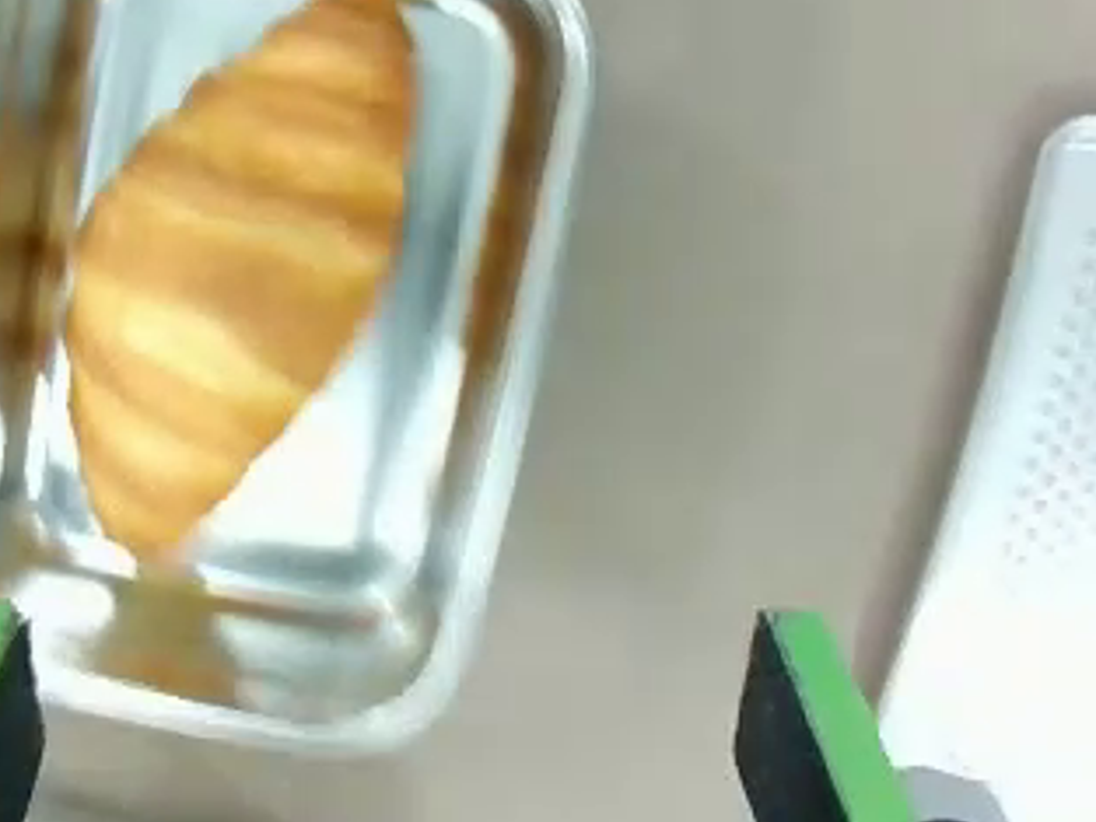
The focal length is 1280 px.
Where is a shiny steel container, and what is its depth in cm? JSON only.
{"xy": [313, 624], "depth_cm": 31.6}
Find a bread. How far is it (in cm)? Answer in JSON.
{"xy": [236, 246], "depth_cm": 27.0}
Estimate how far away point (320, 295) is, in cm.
27.6
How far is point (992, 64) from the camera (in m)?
0.299
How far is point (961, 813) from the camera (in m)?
0.093
